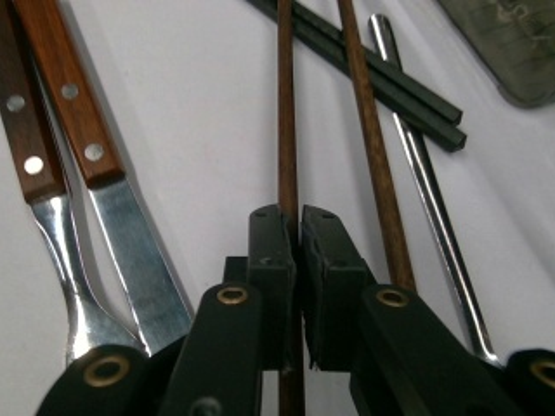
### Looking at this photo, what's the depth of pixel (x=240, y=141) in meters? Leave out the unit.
0.135

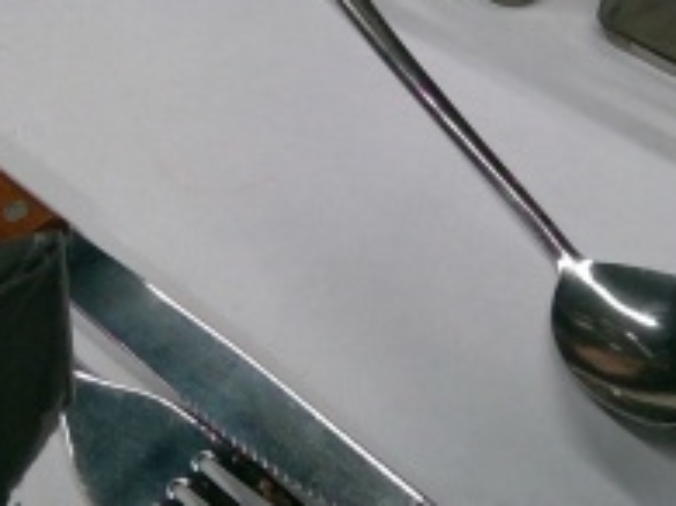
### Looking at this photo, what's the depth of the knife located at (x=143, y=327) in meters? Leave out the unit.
0.160

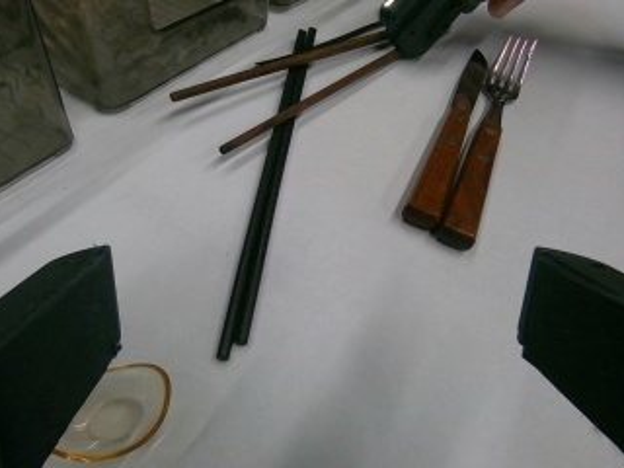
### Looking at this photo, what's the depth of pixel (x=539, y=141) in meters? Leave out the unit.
0.263

